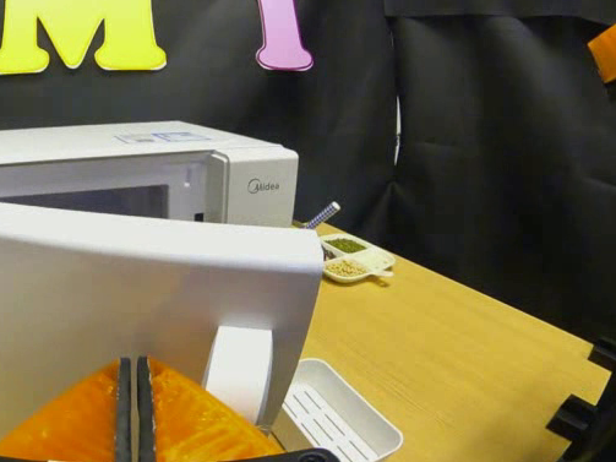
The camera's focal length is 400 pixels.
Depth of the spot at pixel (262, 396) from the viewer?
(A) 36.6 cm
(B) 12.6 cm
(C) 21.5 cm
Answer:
B
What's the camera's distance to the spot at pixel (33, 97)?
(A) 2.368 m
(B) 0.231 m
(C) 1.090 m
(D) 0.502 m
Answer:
D
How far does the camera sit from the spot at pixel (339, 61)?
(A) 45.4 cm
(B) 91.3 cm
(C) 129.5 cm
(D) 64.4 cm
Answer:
B
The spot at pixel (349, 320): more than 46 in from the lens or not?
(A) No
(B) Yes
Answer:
A
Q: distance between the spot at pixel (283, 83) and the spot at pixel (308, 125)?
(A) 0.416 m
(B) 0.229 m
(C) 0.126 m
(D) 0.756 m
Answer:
C
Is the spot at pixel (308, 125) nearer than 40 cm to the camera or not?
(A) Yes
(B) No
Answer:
B
